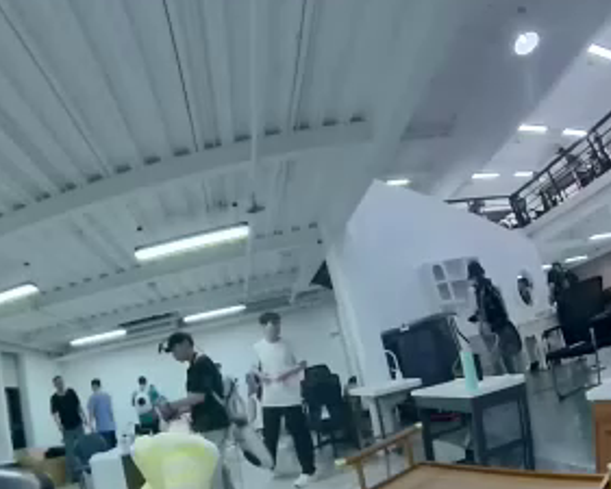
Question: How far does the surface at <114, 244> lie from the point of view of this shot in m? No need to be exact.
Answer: About 3.3 meters from the camera.

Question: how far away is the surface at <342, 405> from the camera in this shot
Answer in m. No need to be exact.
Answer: Roughly 3.7 meters.

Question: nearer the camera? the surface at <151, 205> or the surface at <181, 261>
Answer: The surface at <151, 205> sits closer.

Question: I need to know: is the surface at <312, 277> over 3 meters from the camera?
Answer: Yes

